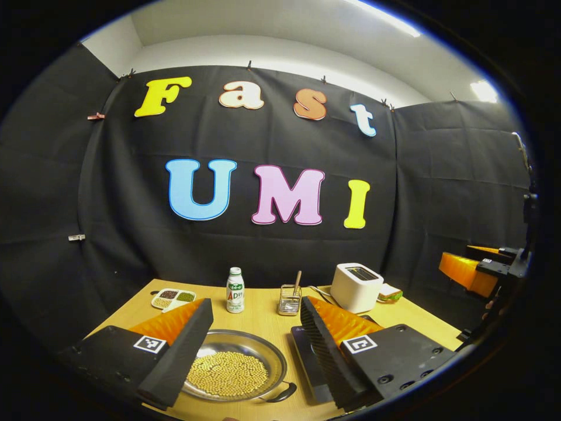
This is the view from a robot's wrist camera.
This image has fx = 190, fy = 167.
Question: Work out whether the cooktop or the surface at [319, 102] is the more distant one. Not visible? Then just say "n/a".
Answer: surface at [319, 102]

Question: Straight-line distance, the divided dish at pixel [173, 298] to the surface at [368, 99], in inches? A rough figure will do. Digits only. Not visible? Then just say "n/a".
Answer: 66

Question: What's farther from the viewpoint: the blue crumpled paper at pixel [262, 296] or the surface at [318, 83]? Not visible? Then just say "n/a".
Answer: n/a

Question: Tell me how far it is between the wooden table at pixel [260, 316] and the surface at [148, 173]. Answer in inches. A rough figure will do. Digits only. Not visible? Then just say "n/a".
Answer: 34

